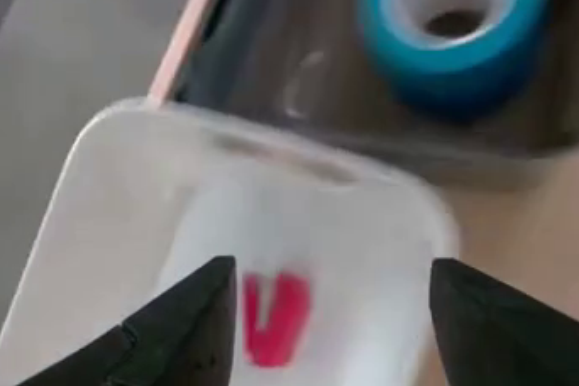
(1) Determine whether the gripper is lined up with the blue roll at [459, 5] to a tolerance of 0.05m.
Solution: no
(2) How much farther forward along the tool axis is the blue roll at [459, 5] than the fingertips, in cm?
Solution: Along where the gripper points, the separation between its tips and the blue roll at [459, 5] is 12.9cm.
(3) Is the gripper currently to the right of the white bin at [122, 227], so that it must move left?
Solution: yes
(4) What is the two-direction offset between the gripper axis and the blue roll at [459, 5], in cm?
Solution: In the gripper frame, pointing the fingers straight at the blue roll at [459, 5] calls for a shift of 5.7cm to the right and 5.3cm up.
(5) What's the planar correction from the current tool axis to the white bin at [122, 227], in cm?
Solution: To center the white bin at [122, 227] on the tool axis, the gripper moves 7.9cm to the left and 3.4cm down.
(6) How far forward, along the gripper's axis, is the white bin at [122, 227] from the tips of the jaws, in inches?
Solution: Along the tool axis, the white bin at [122, 227] sits beyond the tool tip by 4.5in.
